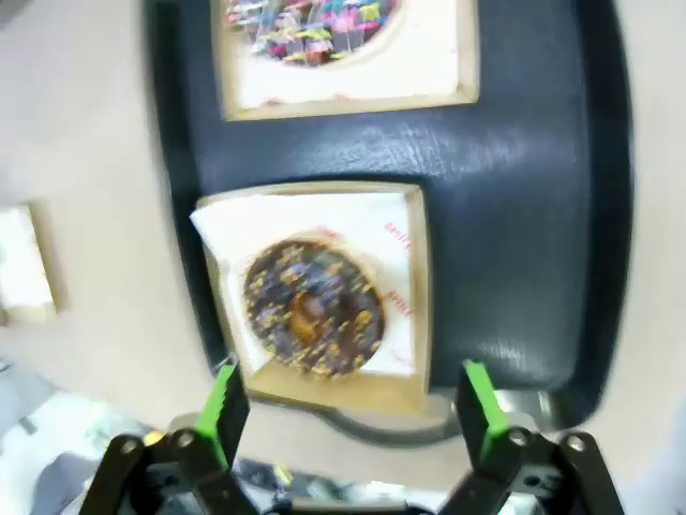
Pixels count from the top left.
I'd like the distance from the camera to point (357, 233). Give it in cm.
20.9 centimetres

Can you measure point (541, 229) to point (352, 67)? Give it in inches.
5.5 inches

